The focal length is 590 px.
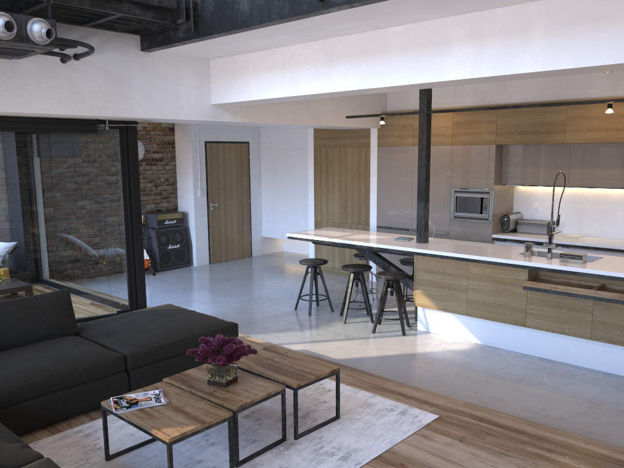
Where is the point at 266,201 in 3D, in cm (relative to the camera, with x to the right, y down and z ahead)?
(-85, -61, 1100)

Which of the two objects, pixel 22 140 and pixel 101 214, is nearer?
pixel 22 140

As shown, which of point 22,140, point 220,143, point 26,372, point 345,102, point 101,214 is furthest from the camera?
point 220,143

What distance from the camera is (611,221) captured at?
7053 mm

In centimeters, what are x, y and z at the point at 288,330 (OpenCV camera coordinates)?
(-26, 105, 639)

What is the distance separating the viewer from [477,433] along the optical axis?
11.7 feet

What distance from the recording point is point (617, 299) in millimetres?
4794

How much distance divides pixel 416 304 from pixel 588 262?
5.70 feet

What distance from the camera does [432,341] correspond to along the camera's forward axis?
235 inches

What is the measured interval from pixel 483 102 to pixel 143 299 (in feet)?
15.8

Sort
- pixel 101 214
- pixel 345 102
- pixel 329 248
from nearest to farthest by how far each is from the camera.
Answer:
pixel 101 214, pixel 345 102, pixel 329 248

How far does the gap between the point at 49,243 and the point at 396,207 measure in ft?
15.2

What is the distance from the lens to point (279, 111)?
6945mm

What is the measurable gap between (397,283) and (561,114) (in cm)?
276

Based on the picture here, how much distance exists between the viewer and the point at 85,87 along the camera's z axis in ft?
17.0

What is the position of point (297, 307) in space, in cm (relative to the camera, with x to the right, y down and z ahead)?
(-18, 90, 721)

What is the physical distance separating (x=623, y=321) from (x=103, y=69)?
498 cm

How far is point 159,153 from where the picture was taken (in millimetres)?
9912

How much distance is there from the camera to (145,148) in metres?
9.71

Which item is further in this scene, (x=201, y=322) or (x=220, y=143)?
(x=220, y=143)

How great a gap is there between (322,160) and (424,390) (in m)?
5.37

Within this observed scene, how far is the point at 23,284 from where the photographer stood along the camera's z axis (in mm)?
5772

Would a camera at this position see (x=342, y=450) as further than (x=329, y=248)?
No
